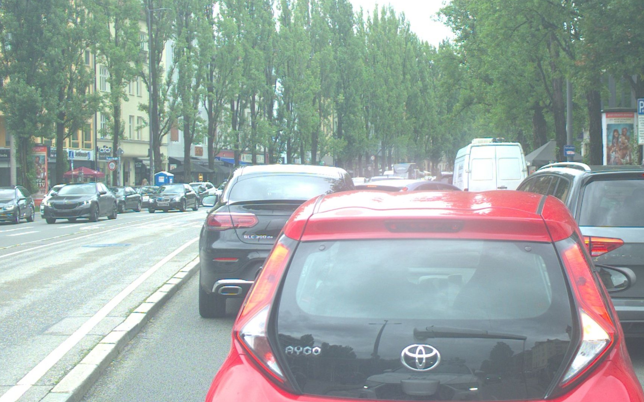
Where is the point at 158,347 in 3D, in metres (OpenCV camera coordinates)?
(-1.43, 1.27, 11.27)

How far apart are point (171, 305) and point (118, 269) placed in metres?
4.88

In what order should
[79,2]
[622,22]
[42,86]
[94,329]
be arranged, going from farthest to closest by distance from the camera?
[79,2] → [42,86] → [622,22] → [94,329]

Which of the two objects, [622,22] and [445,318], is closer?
[445,318]

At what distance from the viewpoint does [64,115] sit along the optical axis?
74.5 m

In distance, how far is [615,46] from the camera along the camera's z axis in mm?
30742

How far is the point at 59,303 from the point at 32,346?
362cm

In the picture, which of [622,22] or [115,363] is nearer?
[115,363]

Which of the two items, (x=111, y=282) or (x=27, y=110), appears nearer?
(x=111, y=282)

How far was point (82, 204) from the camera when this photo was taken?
47856 mm

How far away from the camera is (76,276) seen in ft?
58.2

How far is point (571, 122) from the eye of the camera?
53254 millimetres

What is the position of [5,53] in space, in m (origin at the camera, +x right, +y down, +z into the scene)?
(-18.52, -8.59, 75.32)

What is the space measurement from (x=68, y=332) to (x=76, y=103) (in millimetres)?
70018

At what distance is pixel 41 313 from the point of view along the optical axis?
13171 mm

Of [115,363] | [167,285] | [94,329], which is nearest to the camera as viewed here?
[115,363]

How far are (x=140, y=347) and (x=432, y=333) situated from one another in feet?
19.6

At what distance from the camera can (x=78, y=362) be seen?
973cm

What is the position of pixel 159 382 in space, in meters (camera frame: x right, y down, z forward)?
(-1.17, 1.30, 9.30)

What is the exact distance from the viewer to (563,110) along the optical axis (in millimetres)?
53258

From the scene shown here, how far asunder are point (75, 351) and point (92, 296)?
4584 mm

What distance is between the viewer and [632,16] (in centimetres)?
2766

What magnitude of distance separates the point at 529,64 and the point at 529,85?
1.19 m
